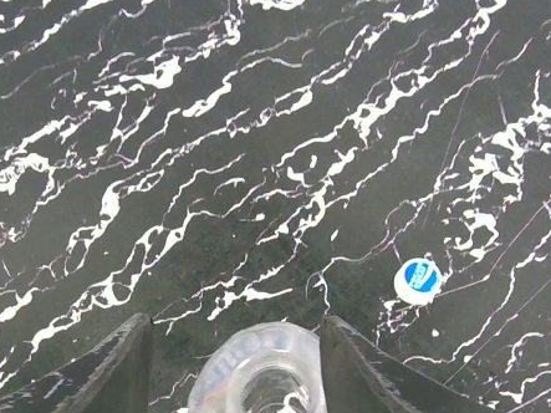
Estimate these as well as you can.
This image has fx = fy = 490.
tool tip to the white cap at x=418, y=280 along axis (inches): 5.2
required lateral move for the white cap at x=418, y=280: right
